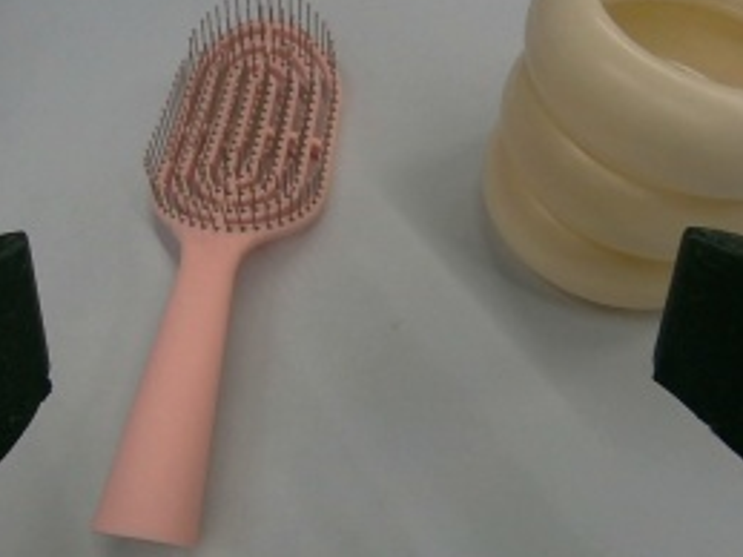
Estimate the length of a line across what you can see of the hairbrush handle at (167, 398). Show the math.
Physical size ≈ 9.9 cm
Edge pixels: (144, 539), (194, 239)
Apparent size = √((194 - 144)² + (539 - 239)²) = 304 px
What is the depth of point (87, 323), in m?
0.233
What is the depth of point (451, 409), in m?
0.214
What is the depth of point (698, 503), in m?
0.196
